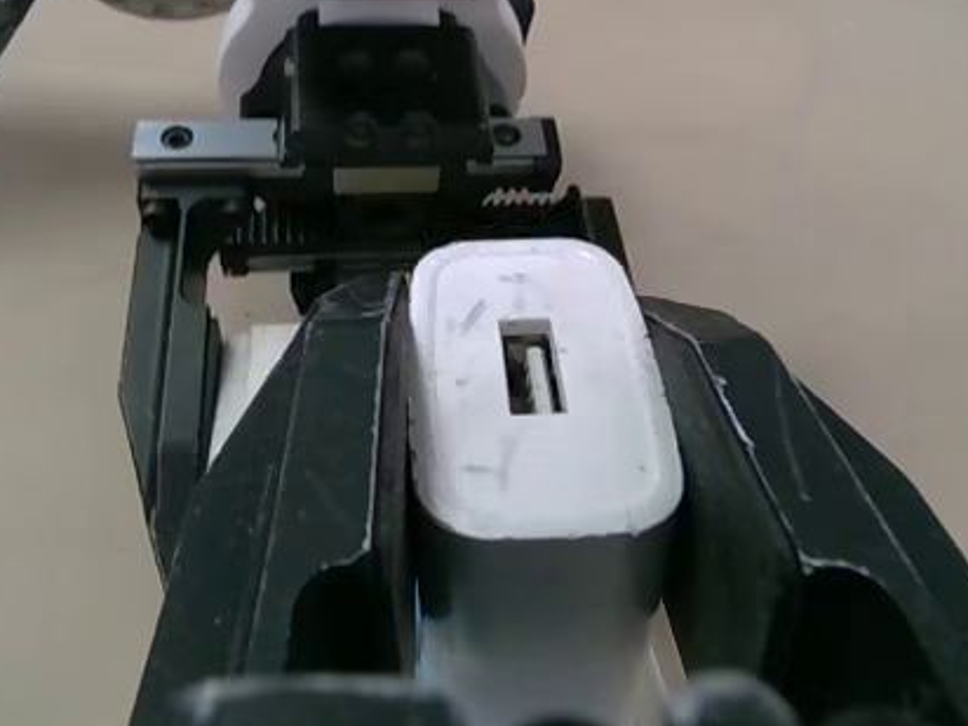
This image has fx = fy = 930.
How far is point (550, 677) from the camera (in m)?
0.077
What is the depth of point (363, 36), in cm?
17.4
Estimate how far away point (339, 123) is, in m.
0.163
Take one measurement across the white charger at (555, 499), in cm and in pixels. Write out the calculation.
Physical span ≈ 2.0 cm
Edge pixels: (421, 505), (679, 494)
Apparent span = sqrt((679 - 421)^2 + (505 - 494)^2) = 258 px
